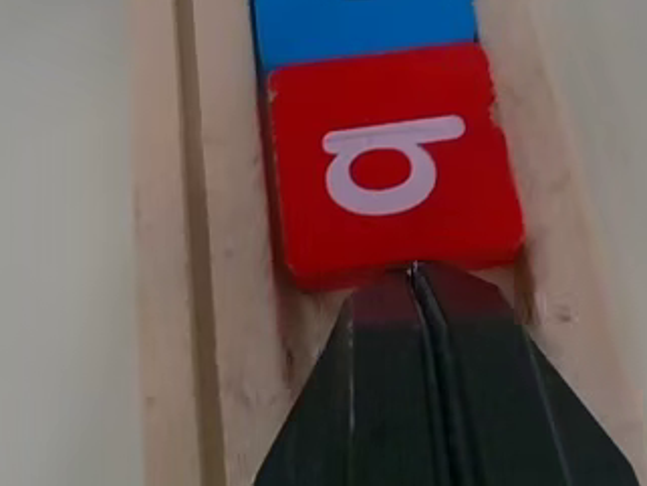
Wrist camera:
Give me the depth of the wooden tray near (188,408). Give it in metres. Tell me briefly.
0.099 m, roughly.
How far back from the lens is point (166,128) in metres? Tell me briefly.
0.112 m, roughly.
Give me the range from the camera to point (577,126). Give it in metres. Answer in a sentence.
I'd estimate 0.108 m.
